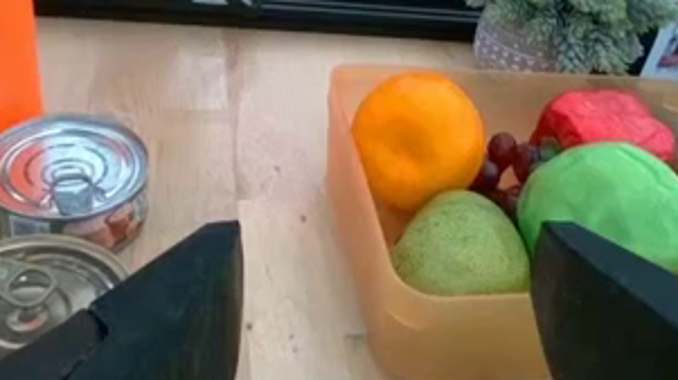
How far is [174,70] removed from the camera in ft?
1.727

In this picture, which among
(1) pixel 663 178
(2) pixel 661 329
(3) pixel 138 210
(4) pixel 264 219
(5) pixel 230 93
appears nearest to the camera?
(2) pixel 661 329

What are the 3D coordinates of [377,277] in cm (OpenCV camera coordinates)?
(1.7, 3.8, 33.0)

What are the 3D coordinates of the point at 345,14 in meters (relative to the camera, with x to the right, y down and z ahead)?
(0.005, -0.146, 0.597)

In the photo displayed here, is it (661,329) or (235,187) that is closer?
(661,329)

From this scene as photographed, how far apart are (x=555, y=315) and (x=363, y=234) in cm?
25.5

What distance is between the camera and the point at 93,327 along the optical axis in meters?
0.072

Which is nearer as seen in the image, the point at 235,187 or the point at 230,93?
the point at 235,187

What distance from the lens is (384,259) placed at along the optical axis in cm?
31.7

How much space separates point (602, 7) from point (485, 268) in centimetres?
25.1

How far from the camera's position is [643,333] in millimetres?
78

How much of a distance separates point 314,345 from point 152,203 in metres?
0.129

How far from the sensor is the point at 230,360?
9.7 cm

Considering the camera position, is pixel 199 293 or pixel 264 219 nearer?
pixel 199 293

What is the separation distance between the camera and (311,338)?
361 millimetres

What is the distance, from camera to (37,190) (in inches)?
14.06

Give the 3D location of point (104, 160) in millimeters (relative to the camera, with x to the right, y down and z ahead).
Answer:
(-124, -16, 381)

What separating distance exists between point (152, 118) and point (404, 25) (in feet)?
0.786

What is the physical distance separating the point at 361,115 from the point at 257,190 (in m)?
0.090

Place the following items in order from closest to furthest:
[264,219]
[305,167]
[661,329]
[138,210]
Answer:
1. [661,329]
2. [138,210]
3. [264,219]
4. [305,167]

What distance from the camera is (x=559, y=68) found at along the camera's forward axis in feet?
1.681

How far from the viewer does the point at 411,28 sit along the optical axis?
2.005 feet

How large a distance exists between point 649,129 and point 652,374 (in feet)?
1.322
